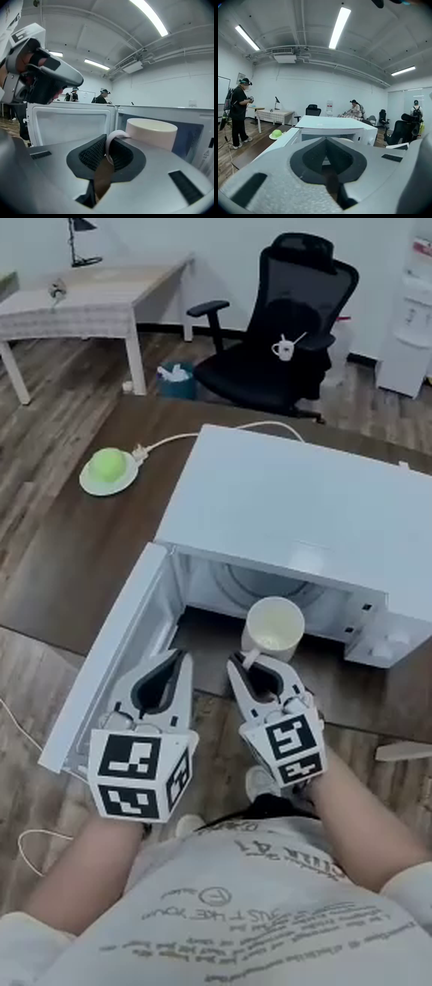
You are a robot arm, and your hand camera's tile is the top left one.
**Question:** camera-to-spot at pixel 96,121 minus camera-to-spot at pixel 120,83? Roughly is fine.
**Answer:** -3.6 m

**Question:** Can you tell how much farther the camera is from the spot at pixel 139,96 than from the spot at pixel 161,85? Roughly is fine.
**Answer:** 0.9 m

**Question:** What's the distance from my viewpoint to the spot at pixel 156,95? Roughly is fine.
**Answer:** 2.0 m

